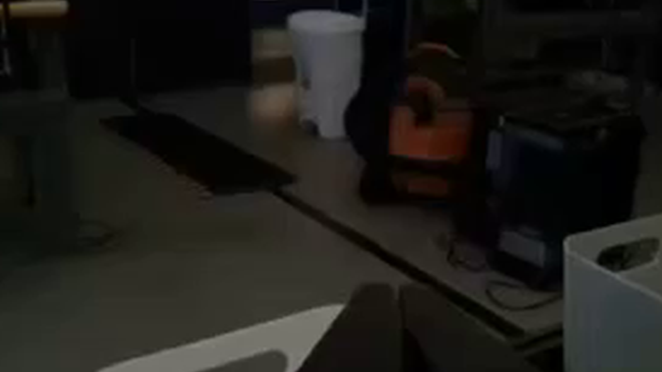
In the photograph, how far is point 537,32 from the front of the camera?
369.2 centimetres

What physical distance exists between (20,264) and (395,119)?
1.507m

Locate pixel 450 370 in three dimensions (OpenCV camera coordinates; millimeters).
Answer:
(12, 19, 79)

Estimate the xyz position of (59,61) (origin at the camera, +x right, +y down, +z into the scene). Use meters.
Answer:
(-0.857, -0.392, 2.473)

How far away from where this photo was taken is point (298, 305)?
2.335m

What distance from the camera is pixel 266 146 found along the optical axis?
12.759ft

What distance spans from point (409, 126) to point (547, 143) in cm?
78.6

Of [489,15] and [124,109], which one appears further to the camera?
[124,109]

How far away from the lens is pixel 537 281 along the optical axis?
253.1cm

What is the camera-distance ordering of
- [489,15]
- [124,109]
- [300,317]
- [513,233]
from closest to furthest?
[300,317] < [513,233] < [489,15] < [124,109]

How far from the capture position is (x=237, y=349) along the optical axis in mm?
324

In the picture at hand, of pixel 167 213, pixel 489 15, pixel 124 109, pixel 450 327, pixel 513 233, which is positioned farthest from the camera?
pixel 124 109

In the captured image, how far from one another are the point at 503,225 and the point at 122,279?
1.254 m

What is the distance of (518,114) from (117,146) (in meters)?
2.103

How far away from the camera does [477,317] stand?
7.594ft

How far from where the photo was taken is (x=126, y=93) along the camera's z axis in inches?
182.15

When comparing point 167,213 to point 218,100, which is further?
point 218,100

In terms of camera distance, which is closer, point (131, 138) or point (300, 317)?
point (300, 317)

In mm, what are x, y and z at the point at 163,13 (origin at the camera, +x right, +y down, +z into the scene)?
(-990, -1018, 4633)

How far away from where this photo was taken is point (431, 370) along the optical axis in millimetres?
82

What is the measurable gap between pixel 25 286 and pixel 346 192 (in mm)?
1388

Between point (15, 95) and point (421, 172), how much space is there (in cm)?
150.2

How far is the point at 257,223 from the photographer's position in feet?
9.656
